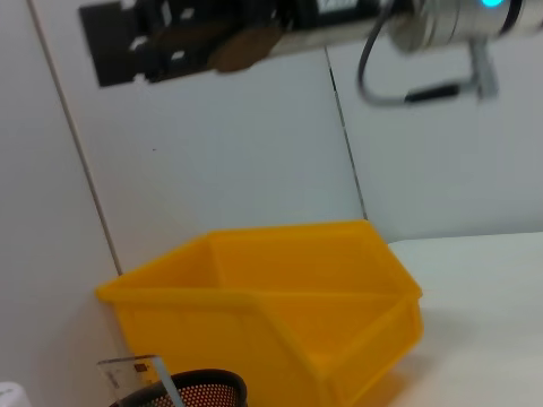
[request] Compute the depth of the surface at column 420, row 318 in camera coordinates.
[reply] Roughly 0.532 metres
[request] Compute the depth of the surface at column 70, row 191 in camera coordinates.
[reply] Roughly 0.560 metres
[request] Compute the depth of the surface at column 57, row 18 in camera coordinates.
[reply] Roughly 0.566 metres
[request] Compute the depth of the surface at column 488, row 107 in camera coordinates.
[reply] Roughly 0.787 metres
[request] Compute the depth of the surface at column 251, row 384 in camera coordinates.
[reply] Roughly 0.489 metres
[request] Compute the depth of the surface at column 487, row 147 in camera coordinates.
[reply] Roughly 0.802 metres
